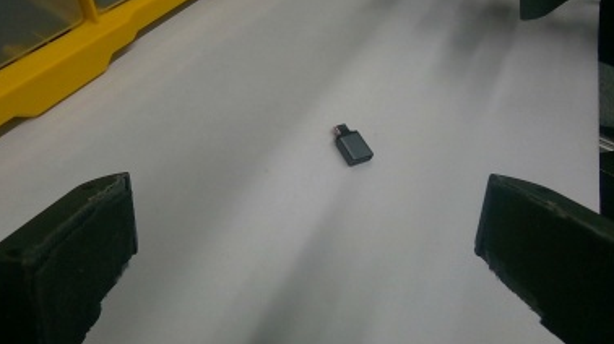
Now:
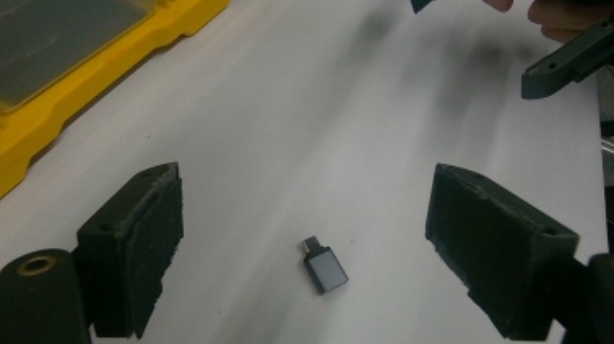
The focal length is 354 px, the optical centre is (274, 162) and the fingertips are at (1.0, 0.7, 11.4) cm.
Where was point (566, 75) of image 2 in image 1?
out of view
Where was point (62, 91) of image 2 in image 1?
[141, 3]
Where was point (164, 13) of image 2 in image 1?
out of view
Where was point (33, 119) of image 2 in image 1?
[118, 20]
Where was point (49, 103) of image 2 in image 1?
[131, 9]
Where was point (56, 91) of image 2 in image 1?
[136, 2]
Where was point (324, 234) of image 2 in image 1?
[352, 123]
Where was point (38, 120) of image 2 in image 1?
[121, 21]
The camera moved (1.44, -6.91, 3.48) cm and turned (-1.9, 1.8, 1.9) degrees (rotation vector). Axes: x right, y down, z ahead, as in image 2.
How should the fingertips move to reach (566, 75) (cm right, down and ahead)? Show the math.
Match in image 1: out of view, so can't triangulate
Depth by eye: about 16.8 cm
Right of the camera: about 14.0 cm
Down from the camera: about -4.2 cm
Offset = (right, down, depth) - fingertips = (14.0, -4.2, 16.8) - (1.0, 0.7, 11.4) = (13.0, -4.9, 5.4) cm
Between the fingers? no
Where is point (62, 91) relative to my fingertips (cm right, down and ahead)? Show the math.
Match in image 1: (141, 3)
Lens distortion: small
Without the rotation = (141, 3) rotated by (1.9, -1.8, -1.9) degrees = (120, -9)
Disparity in y = -9 - 91 = -100 px
Pixels from centre = -9 - 162 = -171 px
Depth = (focal length * move down - pixels from centre * move ahead) / disparity = (354 * (-6.91) - (-171) * 3.48) / (-100) = (-2446.14 - (-595.08)) / (-100) = -1851.06 / (-100) = 18.5 cm
Right of the camera: about -11.2 cm
Down from the camera: about -3.8 cm
Offset = (right, down, depth) - fingertips = (-11.2, -3.8, 18.5) - (1.0, 0.7, 11.4) = (-12.2, -4.5, 7.1) cm
Between the fingers? no
